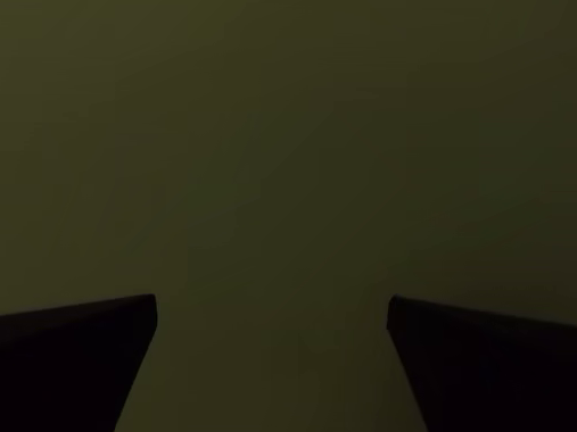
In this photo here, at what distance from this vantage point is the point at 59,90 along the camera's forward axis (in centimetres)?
21.4

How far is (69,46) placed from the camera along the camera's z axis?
8.20 inches

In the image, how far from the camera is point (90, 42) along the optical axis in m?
0.207

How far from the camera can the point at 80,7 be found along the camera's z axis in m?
0.204

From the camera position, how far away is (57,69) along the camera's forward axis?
211 mm
